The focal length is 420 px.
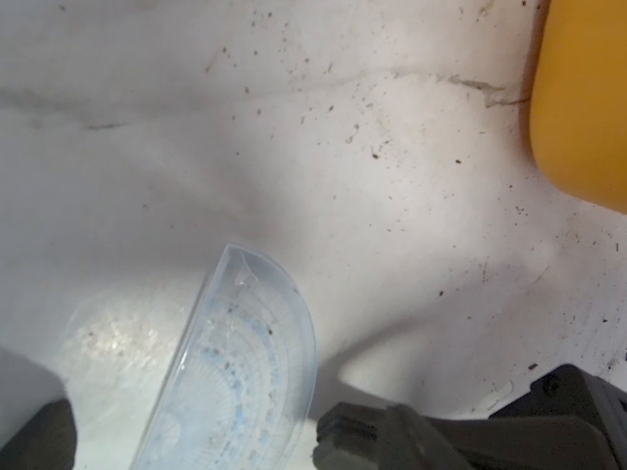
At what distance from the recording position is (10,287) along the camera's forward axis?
0.074m

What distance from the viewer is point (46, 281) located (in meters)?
0.078

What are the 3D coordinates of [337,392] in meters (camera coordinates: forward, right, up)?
(0.157, 0.006, -0.050)

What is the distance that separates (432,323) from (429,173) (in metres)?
0.062

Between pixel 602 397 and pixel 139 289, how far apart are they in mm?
164

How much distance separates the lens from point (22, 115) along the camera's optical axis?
66 millimetres

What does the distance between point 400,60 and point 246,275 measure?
2.80 inches

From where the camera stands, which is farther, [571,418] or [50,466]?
[571,418]

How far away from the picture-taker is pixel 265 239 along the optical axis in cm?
11.3

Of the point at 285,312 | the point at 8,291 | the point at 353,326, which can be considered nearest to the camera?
the point at 8,291

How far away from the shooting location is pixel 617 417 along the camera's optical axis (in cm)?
17.2

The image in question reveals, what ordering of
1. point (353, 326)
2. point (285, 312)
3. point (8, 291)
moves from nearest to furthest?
point (8, 291), point (285, 312), point (353, 326)

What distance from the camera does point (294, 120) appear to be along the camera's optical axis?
0.105m

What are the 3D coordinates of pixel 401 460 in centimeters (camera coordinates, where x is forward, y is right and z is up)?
(9.6, 1.6, -4.2)

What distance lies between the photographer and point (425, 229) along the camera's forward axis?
0.159m

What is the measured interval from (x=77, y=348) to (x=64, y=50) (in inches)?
2.33

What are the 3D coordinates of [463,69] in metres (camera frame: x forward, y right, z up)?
(0.143, 0.046, 0.050)

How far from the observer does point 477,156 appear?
0.164 meters

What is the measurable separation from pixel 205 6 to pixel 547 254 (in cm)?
20.9

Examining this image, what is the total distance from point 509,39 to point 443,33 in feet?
0.119

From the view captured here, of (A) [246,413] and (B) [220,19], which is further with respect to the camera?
(A) [246,413]

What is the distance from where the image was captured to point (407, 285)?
0.162 metres

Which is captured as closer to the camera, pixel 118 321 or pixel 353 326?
pixel 118 321
